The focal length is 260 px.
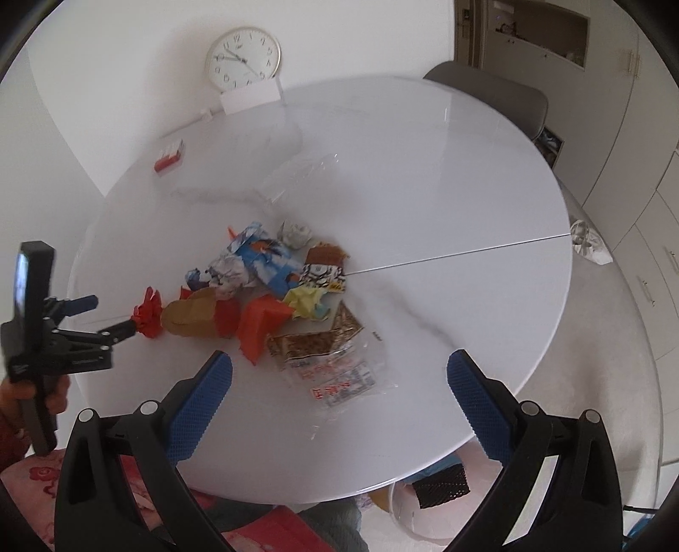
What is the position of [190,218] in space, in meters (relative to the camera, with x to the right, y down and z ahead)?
(-0.270, -0.114, 0.415)

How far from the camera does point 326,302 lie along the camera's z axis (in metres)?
0.295

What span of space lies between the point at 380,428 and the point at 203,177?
56.4 centimetres

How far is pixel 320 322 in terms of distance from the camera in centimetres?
28.2

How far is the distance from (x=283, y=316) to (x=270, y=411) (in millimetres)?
101

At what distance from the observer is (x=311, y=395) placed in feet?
0.797

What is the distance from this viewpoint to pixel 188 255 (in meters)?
0.366

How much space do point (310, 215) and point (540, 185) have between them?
1.399 ft

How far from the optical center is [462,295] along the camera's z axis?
277mm

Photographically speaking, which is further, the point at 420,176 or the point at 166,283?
the point at 420,176

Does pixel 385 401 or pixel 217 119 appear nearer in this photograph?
pixel 385 401

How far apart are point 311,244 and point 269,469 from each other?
0.274 meters

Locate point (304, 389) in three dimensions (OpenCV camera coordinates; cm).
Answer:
(-3.4, 11.0, 24.7)

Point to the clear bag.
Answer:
(335,378)

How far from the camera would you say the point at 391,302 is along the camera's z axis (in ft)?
0.934

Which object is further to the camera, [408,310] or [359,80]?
[359,80]

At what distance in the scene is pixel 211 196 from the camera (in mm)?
439

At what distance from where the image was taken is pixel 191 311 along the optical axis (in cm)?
25.2

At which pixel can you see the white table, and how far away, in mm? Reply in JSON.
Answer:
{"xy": [445, 191], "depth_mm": 366}
